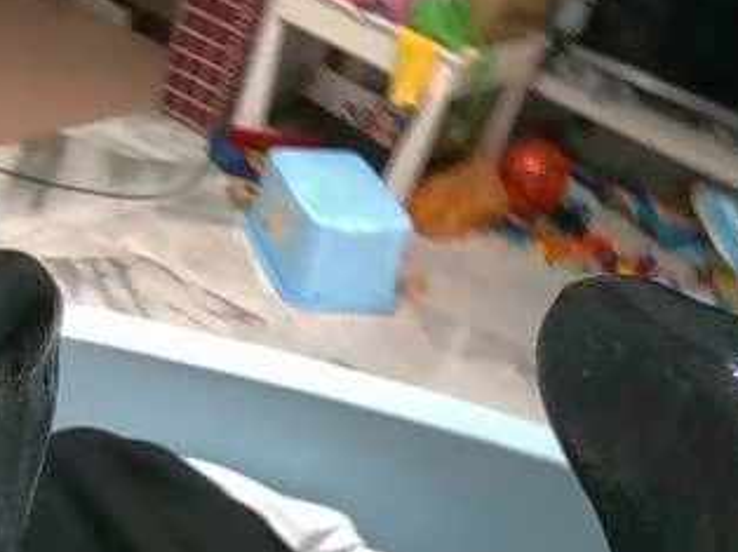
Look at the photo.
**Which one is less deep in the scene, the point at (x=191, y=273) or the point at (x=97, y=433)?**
It looks like the point at (x=97, y=433) is nearer.

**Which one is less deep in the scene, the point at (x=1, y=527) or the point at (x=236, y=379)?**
It looks like the point at (x=1, y=527) is nearer.

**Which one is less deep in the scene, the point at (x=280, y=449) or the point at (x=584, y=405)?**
It looks like the point at (x=584, y=405) is nearer.

